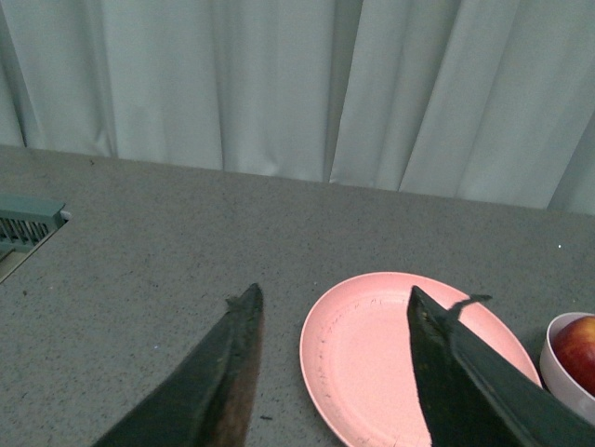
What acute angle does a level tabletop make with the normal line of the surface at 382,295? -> 62 deg
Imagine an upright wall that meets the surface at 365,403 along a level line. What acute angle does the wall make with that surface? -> 88 deg
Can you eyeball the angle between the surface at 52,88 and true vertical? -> 3 deg
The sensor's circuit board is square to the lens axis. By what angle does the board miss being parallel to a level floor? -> 54 deg
